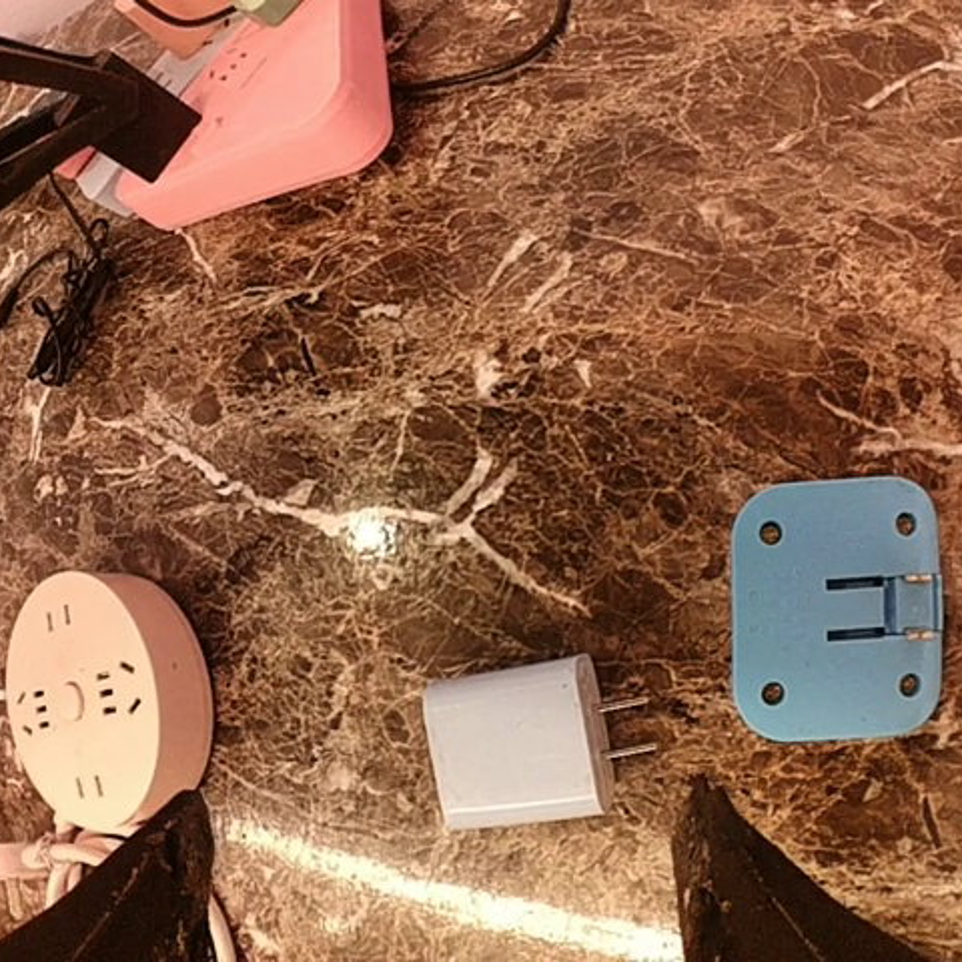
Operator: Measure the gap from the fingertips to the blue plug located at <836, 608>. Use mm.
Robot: The blue plug located at <836, 608> is 112 millimetres away.
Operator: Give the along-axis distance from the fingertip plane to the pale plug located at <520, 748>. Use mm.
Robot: Estimated 55 millimetres.
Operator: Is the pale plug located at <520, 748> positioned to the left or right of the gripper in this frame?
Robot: Right, as far as I can tell.
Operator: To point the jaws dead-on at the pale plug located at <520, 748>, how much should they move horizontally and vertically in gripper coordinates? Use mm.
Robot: Aligning the claw with the pale plug located at <520, 748> in the gripper frame takes 19 millimetres to the right and 42 millimetres down.
